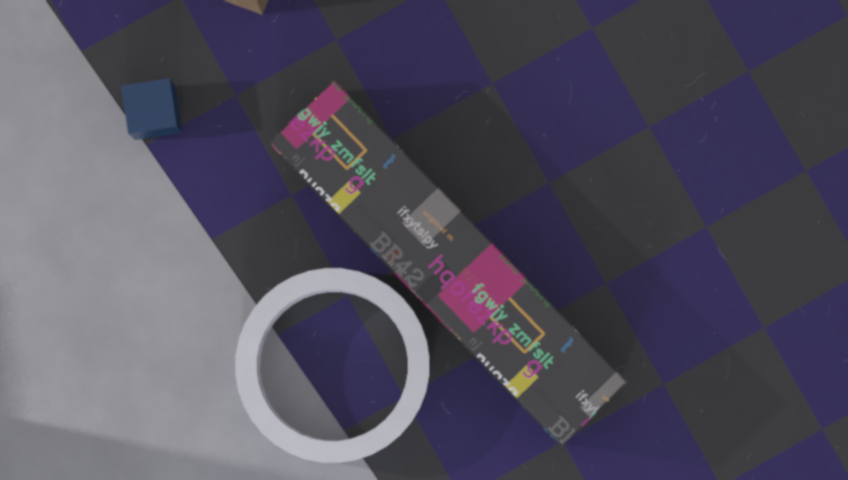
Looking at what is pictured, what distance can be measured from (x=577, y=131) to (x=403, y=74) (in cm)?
9.5

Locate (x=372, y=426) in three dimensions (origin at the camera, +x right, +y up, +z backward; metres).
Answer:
(-0.026, -0.095, -1.019)

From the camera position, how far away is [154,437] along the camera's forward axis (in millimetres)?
1018

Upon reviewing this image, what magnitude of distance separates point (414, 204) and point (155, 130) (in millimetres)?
137

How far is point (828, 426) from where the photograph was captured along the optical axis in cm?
101.9

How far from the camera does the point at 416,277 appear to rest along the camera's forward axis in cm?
98.6

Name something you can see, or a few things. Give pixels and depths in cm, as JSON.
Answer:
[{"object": "cube", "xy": [151, 109], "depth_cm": 100.6}]

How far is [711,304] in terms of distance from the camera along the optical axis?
102.4 centimetres

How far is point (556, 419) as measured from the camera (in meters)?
0.98

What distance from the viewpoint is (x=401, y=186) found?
990mm

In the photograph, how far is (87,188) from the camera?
102.7cm

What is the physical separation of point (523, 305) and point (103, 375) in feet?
0.72

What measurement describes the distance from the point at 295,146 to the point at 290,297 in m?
0.08

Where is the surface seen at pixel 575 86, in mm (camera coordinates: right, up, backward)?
(78, 79, -1032)

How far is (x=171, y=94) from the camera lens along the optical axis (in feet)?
3.30
